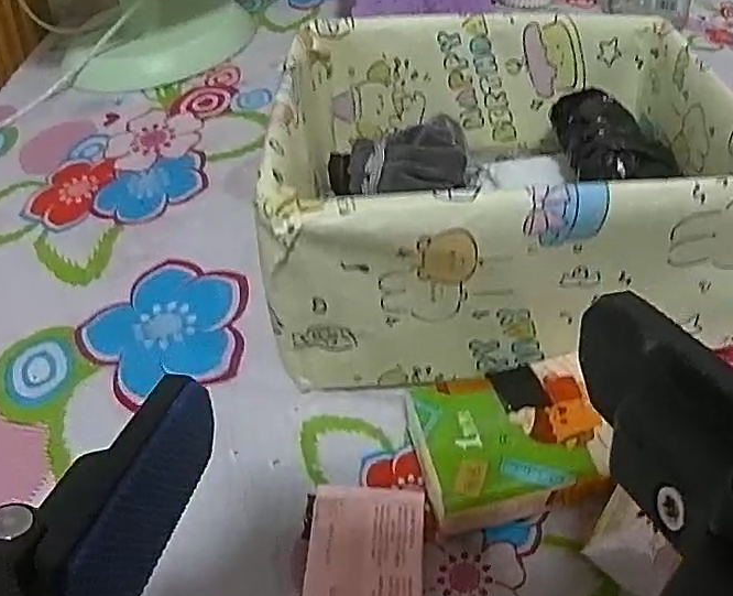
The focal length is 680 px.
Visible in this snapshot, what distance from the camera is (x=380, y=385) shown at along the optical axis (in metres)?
0.284

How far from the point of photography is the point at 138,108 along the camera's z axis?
18.50 inches

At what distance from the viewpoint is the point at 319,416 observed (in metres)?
0.275

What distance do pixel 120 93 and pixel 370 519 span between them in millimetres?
396

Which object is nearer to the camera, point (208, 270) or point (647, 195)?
point (647, 195)

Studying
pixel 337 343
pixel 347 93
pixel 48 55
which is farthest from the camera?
pixel 48 55

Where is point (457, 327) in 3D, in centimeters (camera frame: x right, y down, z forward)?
(3.3, 1.1, 24.8)

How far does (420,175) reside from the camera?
0.298 m

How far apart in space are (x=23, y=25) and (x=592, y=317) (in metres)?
0.675

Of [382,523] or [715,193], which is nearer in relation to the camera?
[715,193]

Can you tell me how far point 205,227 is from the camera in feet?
1.200

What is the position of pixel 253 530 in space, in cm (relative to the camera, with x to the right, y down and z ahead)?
(-4.3, 8.7, 24.1)

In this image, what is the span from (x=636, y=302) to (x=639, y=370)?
11 mm

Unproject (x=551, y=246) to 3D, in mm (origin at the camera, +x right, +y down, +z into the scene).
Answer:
(61, -17, 218)

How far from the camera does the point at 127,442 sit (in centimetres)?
9.8

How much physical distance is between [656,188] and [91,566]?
19.7cm

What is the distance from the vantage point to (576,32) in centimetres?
31.6

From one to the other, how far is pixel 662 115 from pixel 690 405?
0.283m

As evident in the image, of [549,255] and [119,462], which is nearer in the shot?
[119,462]

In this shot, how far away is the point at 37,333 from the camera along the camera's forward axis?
31.3cm

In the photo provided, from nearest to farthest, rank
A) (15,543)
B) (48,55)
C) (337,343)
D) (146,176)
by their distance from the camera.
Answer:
(15,543)
(337,343)
(146,176)
(48,55)

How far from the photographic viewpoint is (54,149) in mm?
436

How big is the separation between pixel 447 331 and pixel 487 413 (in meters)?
0.034
